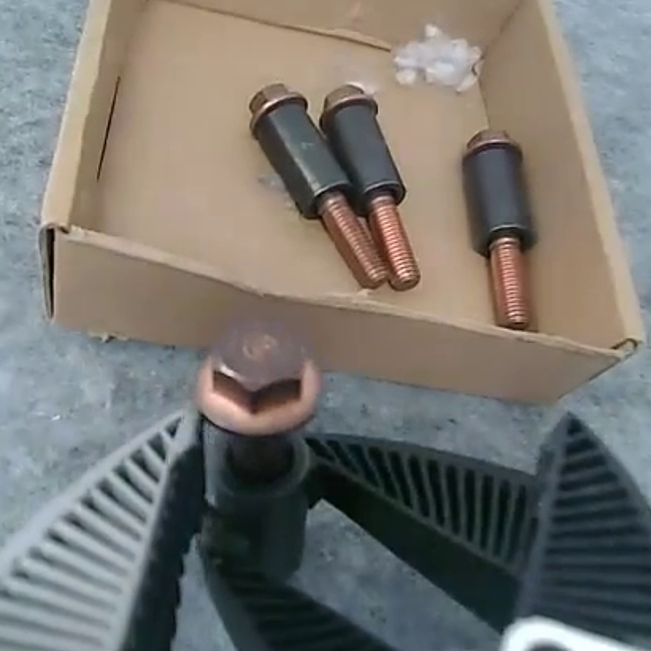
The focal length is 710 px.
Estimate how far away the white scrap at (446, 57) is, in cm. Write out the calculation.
Real span ~ 3.3 cm
Endpoints: (396, 51), (479, 62)
Span in pixels = sqrt((479 - 396)**2 + (62 - 51)**2) = 84 px
Distance from the camera = focal length * real span / span in pixels = 710 * 3.3 / 84 = 27.9 cm
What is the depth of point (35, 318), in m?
0.194
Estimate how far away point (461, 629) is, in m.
0.177
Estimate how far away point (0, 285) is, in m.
0.197
